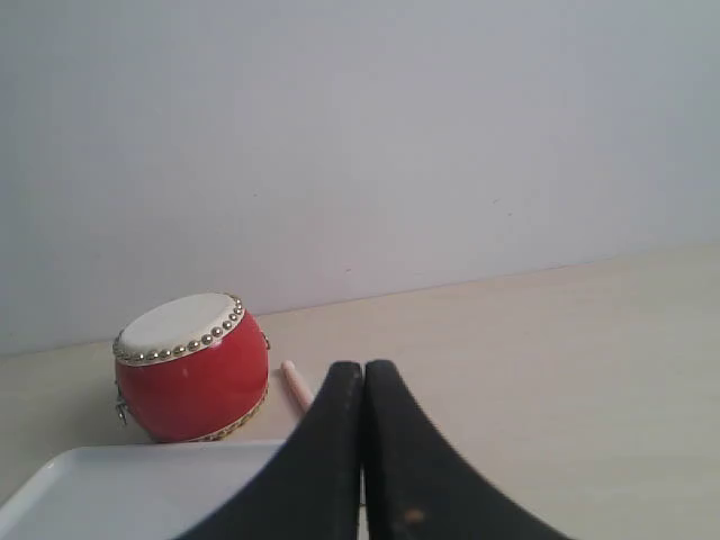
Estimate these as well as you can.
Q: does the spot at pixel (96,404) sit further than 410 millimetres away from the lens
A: Yes.
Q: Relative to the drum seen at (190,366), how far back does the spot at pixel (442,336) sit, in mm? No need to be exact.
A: About 108 millimetres.
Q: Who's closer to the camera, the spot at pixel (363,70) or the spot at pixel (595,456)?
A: The spot at pixel (595,456).
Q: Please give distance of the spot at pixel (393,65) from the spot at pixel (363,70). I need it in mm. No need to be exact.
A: About 32 millimetres.
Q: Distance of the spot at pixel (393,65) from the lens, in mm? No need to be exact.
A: About 599 millimetres.
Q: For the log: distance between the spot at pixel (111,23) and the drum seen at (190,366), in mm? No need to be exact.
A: About 379 millimetres.
